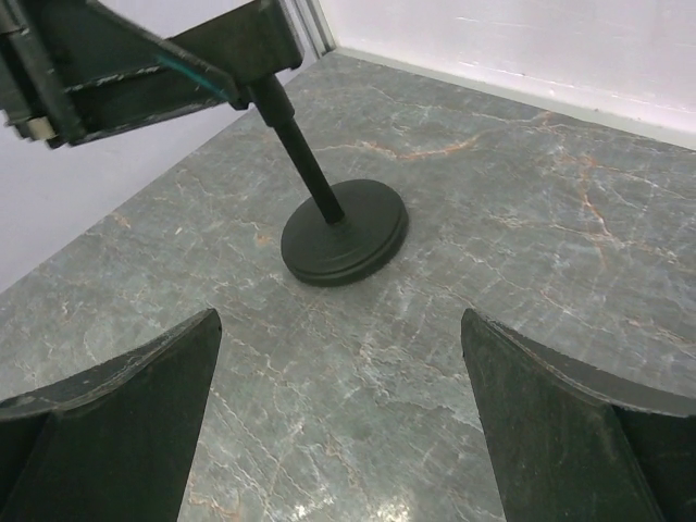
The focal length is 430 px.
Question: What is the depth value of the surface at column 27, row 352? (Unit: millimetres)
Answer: About 438 mm.

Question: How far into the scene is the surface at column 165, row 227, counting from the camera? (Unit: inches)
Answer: About 19.3 in.

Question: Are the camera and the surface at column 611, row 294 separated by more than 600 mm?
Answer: Nope.

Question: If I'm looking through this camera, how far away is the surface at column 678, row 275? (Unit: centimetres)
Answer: About 24.6 cm.

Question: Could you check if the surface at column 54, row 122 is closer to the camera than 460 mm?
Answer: Yep.

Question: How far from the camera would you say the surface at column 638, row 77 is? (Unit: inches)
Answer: About 13.0 in.

